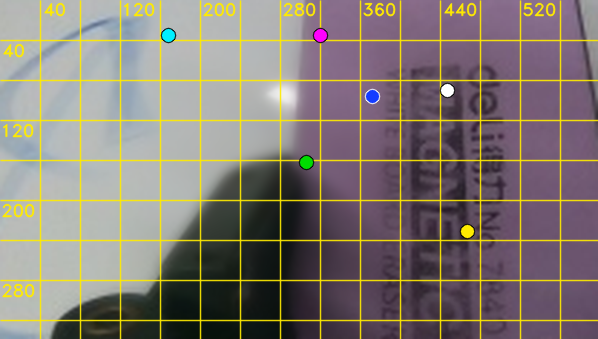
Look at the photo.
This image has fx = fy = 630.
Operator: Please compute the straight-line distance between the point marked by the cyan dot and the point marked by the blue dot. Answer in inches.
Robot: 3.6
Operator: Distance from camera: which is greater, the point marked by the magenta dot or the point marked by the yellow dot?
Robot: point marked by the magenta dot
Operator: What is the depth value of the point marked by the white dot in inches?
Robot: 3.6
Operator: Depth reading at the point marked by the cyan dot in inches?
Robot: 6.7
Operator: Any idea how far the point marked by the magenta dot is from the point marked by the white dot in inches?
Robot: 0.9
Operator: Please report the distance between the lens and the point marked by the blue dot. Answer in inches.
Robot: 3.7
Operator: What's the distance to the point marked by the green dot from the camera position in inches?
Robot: 3.7
